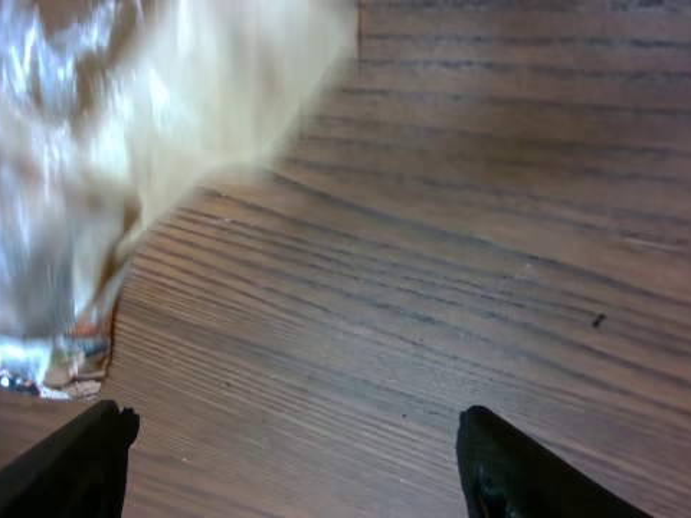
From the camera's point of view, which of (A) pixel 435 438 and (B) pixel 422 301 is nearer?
(B) pixel 422 301

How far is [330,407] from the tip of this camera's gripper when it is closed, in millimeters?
92

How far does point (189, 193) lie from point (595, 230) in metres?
0.13

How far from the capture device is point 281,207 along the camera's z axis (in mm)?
152

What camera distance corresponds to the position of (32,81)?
0.16 m

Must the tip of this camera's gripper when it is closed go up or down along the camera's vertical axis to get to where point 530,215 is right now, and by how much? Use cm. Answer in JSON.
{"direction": "up", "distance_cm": 4.6}

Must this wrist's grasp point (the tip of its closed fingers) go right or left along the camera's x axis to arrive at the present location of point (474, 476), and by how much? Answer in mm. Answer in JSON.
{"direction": "right", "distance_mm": 33}

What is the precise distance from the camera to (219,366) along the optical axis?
19.2 cm

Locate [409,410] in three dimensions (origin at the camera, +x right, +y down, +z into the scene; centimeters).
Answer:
(2.3, 5.5, 17.2)

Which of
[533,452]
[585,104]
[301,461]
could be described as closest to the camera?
[533,452]

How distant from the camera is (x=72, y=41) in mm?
148

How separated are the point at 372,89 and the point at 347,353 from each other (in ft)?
0.29

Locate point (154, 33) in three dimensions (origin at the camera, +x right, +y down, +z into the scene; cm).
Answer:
(-5.9, -7.0, 13.9)

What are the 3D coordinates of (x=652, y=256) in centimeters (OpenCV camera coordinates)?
(7.9, -0.1, 12.7)

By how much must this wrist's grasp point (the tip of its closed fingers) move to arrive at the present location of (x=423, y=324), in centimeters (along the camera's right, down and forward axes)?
(3.4, -1.3, 6.1)

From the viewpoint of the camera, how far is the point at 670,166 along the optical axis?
0.386 ft

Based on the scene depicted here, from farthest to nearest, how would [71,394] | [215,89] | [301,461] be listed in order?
1. [71,394]
2. [301,461]
3. [215,89]

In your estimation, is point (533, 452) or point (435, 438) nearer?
point (533, 452)

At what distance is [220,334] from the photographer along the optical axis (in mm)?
184

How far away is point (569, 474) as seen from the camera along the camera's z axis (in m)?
0.07

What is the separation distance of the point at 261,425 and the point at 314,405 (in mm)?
31

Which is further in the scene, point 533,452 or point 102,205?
point 102,205

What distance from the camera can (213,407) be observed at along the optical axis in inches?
8.04

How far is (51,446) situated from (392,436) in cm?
13.4

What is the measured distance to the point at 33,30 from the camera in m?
0.15

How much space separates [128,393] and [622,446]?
0.20 m

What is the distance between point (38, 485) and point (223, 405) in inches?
5.83
